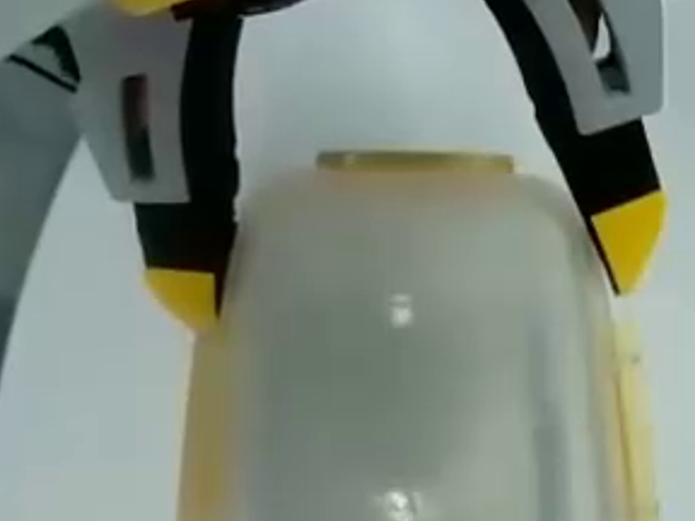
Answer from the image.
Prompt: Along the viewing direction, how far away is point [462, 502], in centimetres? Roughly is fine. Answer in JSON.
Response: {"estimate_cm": 13}

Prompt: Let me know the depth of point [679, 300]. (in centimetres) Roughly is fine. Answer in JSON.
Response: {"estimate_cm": 21}

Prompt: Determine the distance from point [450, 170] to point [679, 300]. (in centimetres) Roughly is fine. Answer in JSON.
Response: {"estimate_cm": 13}

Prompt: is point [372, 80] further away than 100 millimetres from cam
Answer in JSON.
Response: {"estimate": true}

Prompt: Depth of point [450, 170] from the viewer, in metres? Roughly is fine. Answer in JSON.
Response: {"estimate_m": 0.17}

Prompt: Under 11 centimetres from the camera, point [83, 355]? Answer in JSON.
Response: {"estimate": false}

